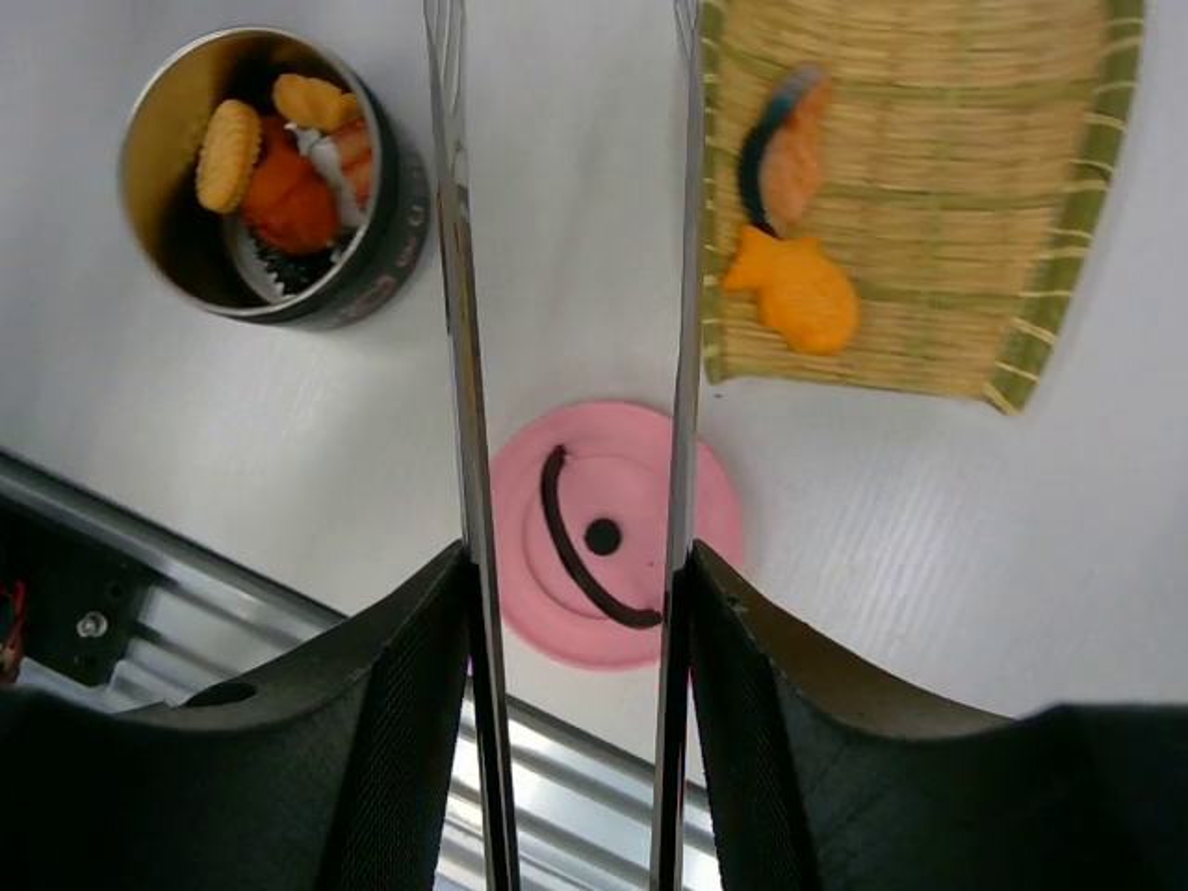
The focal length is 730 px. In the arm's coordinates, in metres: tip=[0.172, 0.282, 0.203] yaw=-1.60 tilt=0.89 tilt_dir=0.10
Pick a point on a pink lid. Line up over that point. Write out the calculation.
Pink lid: at (607, 468)
Going straight down, the gripper lands at: (642, 500)
Gap right in the image ≈ -0.016 m
Gap up in the image ≈ 0.014 m
Image right, in the arm's axes = (cos(yaw), sin(yaw)) = (cos(-1.60), sin(-1.60)) = (-0.029, -1.000)
Image up, in the arm's axes = (-sin(yaw), cos(yaw)) = (1.000, -0.029)
Move = gap right · image right + gap up · image up = -0.016 · (-0.029, -1.000) + 0.014 · (1.000, -0.029) = (0.014, 0.016) m
Target = tip + move = (0.172, 0.282) + (0.014, 0.016) = (0.186, 0.298) m
Distance to move = √(0.014² + 0.016²) = 0.021 m
Lined up to begin with (within 0.02 m)? 0.021 ≥ 0.02, so no
